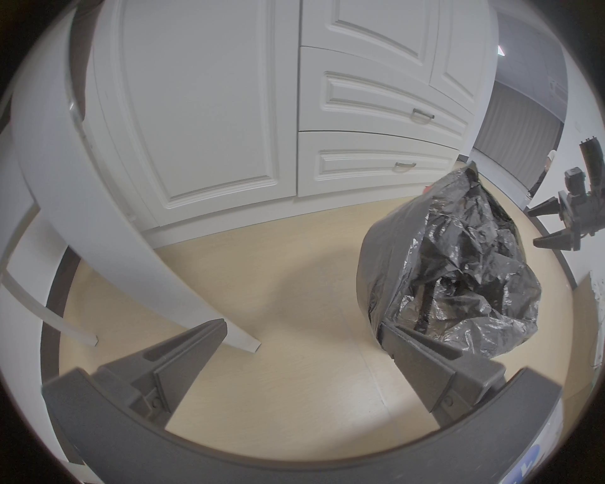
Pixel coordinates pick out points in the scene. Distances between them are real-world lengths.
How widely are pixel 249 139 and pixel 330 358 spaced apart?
475 mm

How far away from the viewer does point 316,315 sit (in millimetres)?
327

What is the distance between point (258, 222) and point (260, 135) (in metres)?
0.258

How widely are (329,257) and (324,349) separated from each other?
22.5 cm

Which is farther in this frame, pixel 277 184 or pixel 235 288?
pixel 277 184

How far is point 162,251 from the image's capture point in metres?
0.414

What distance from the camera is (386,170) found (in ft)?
1.604

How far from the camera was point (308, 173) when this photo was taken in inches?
16.35

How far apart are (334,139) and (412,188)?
47.1 cm

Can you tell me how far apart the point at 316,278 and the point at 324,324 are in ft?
0.361

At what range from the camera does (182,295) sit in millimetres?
88

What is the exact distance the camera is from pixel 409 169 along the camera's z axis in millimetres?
512

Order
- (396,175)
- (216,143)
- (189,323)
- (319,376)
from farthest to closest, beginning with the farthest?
(396,175)
(216,143)
(319,376)
(189,323)

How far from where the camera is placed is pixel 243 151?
31.9 cm

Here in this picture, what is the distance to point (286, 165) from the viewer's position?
1.242 feet

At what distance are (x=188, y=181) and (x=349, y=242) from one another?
45.1 cm

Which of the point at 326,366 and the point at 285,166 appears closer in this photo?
the point at 326,366

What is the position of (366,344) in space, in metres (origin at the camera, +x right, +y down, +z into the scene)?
(0.134, 0.208, 0.287)

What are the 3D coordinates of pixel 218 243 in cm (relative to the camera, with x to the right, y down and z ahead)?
(-24.2, 0.3, 44.5)

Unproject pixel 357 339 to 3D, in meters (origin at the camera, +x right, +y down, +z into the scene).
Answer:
(0.115, 0.198, 0.293)

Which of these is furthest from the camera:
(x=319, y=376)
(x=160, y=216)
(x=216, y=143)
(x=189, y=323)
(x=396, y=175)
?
(x=396, y=175)

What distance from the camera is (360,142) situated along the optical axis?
384 millimetres
